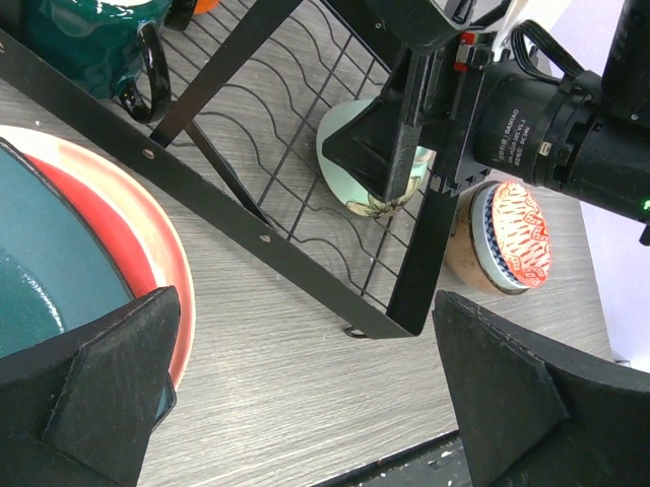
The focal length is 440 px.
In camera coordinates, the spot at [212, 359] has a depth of 32.9 cm.
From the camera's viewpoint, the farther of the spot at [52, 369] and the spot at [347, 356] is the spot at [347, 356].
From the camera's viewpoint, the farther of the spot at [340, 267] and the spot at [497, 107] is the spot at [340, 267].
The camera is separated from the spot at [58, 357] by 8.3 cm.
